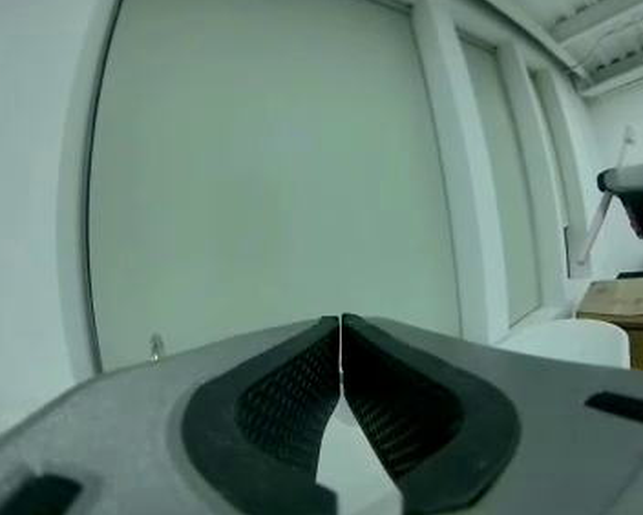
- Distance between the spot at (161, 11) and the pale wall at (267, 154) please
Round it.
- 73 cm
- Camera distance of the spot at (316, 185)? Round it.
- 103 cm
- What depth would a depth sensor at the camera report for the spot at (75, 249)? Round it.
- 67 cm
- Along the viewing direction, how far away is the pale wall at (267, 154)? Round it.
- 94 cm
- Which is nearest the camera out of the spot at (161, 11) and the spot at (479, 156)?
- The spot at (161, 11)
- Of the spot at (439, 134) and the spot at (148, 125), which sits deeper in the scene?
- The spot at (439, 134)
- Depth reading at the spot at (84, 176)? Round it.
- 69 cm
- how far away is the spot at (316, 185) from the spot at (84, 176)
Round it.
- 81 cm
